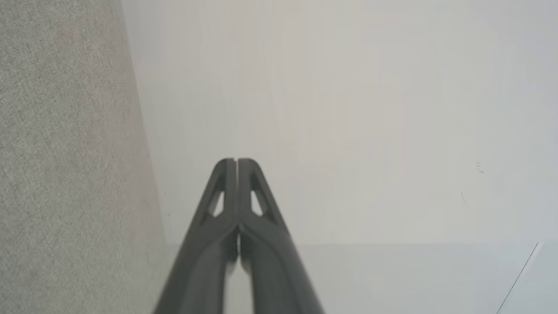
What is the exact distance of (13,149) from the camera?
17.3 centimetres

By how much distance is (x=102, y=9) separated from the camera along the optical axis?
27.4 centimetres

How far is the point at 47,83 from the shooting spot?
0.20 metres

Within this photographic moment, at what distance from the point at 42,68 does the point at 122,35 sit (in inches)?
5.69

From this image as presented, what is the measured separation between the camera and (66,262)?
229mm

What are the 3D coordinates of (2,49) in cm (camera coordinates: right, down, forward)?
(-14.2, -5.4, 16.0)

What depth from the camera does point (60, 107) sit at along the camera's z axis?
214mm

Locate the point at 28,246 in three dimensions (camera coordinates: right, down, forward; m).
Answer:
(-0.141, 0.051, 0.190)

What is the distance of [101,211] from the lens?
0.28 metres

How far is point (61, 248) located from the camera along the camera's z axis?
22.3 centimetres

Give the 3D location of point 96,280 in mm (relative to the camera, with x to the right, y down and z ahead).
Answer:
(-142, 97, 273)

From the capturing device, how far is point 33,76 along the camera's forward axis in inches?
7.31

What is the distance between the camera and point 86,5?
0.802ft
